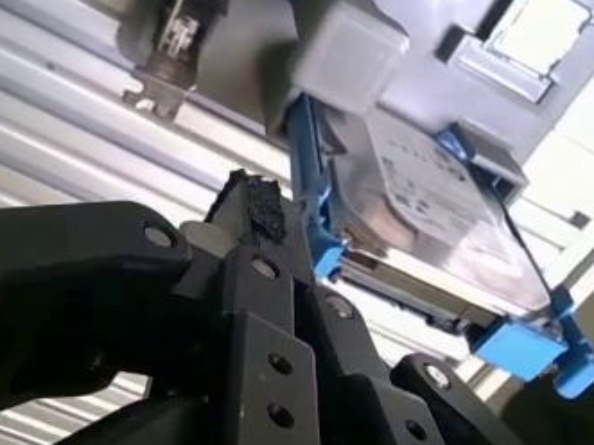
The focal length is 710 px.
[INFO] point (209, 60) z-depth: 34.7 cm
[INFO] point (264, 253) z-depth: 12.2 cm
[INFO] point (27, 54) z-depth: 34.5 cm
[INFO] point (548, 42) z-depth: 34.2 cm
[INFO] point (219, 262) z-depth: 12.1 cm
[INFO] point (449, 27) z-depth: 34.7 cm
